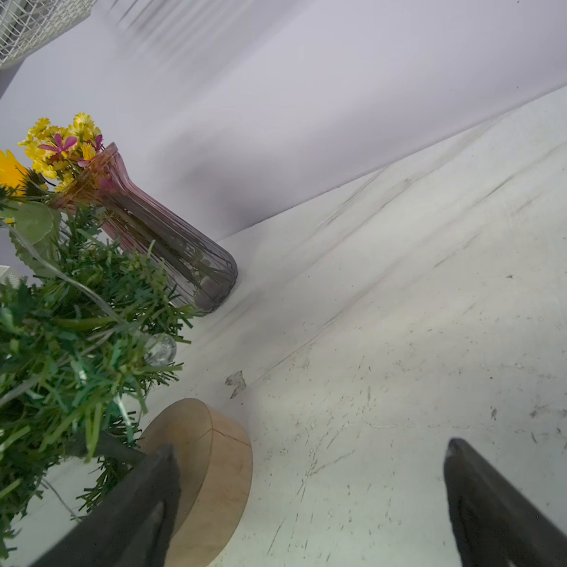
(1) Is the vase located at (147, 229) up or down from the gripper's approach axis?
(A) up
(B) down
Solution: (B)
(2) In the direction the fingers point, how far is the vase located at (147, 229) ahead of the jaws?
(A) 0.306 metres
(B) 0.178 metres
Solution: (A)
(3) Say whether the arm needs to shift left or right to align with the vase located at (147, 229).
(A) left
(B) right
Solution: (A)
